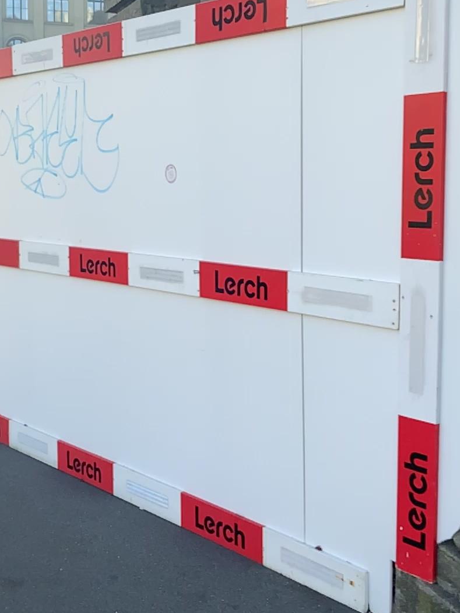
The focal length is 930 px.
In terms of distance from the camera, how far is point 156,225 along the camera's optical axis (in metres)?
3.90

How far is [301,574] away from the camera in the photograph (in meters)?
3.44

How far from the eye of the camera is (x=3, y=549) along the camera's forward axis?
3.68m

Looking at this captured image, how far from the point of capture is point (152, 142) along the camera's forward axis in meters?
3.85

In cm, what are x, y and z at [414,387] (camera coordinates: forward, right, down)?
(294, 57, 25)

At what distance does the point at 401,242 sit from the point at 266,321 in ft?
2.36

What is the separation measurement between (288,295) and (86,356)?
1445 mm

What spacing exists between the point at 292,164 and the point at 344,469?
1.07 m

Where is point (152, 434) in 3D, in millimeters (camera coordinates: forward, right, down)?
(4081, -338, 560)

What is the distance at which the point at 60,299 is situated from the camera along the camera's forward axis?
4.57 m

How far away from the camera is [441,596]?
112 inches

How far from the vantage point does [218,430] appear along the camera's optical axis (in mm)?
3737

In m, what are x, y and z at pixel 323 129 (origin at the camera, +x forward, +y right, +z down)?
(3.15, 0.32, -0.60)

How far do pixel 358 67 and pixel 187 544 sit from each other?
1978 mm

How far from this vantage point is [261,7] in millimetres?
3278

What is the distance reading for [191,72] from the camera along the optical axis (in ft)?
11.8
